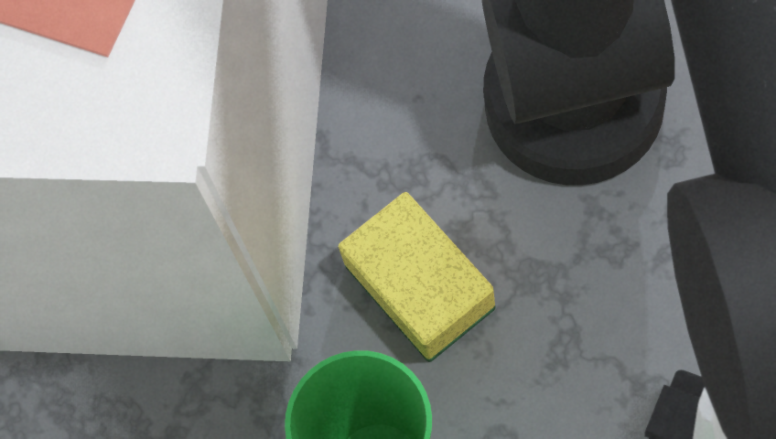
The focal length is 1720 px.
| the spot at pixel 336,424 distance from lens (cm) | 102 |
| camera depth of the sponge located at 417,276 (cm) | 104 |
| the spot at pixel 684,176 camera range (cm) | 109 |
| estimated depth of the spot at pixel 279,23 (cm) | 98 |
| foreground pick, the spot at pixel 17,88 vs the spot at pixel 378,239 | spot at pixel 17,88 |
